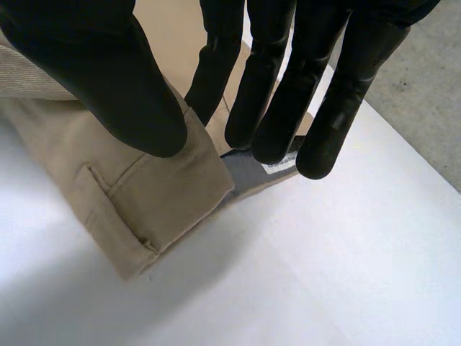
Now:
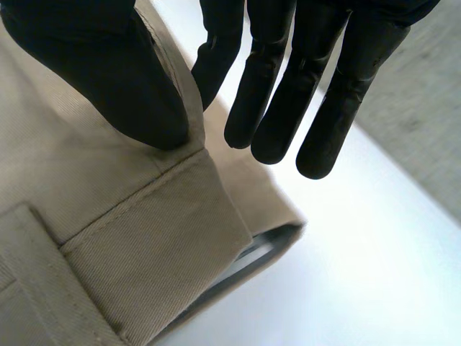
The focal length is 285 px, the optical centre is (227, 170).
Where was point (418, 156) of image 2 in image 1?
[407, 113]
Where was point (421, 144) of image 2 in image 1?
[409, 103]
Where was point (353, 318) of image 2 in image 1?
[352, 222]
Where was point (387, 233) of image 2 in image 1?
[378, 171]
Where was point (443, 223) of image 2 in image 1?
[425, 170]
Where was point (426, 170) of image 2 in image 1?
[413, 126]
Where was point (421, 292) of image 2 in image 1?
[404, 214]
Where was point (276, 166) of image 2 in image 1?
hidden
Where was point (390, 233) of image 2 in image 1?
[381, 172]
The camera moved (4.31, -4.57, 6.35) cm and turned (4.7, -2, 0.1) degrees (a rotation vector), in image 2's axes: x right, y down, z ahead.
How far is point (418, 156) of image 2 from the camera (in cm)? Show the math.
In image 1: (407, 113)
Lens distortion: small
Without the rotation = (407, 113) rotated by (-4.7, 2, -0.1) degrees = (419, 136)
Parallax in y = 136 − 156 = -20 px
Pixels from centre = 136 − 170 = -34 px
Depth = (focal length × move down − pixels from centre × move ahead) / parallax = (285 × (-4.57) − (-34) × 6.35) / (-20) = (-1302.45 − (-215.9)) / (-20) = -1086.55 / (-20) = 54.3 cm
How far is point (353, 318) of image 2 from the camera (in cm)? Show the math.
In image 1: (352, 222)
Lens distortion: small
Without the rotation = (352, 222) rotated by (-4.7, 2, -0.1) degrees = (367, 247)
Parallax in y = 247 − 318 = -71 px
Pixels from centre = 247 − 170 = 77 px
Depth = (focal length × move down − pixels from centre × move ahead) / parallax = (285 × (-4.57) − 77 × 6.35) / (-71) = (-1302.45 − 488.95) / (-71) = -1791.4 / (-71) = 25.2 cm
